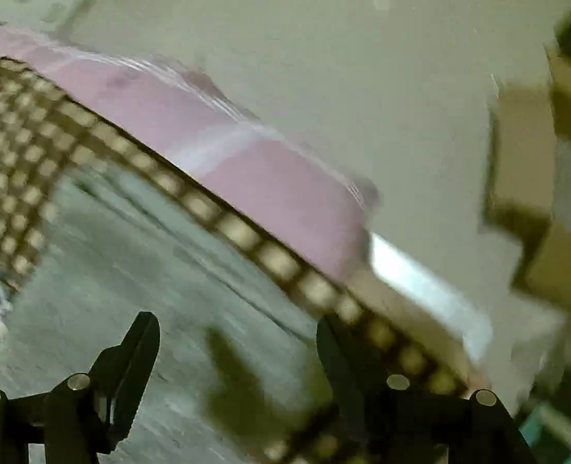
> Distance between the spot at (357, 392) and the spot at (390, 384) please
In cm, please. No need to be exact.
1 cm.
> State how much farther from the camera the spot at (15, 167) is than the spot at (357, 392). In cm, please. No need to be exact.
19 cm.
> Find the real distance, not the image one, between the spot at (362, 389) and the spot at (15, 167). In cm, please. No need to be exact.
41 cm.
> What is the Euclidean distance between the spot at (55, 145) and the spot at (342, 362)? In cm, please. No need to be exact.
34 cm.
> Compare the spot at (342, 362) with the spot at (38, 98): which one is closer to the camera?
The spot at (342, 362).
